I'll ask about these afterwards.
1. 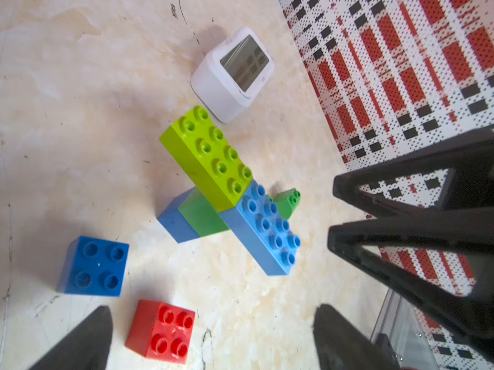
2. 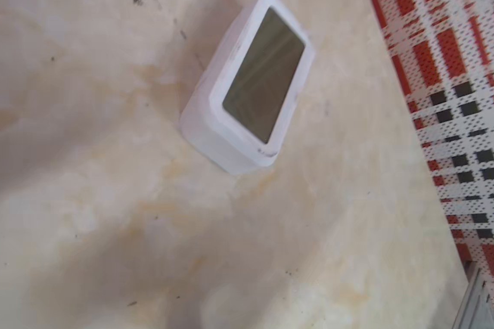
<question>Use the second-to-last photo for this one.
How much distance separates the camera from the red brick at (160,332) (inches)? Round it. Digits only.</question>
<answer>6</answer>
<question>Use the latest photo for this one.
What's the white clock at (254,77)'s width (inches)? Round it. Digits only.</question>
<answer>3</answer>
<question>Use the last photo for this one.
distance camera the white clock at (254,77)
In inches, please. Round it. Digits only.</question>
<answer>9</answer>
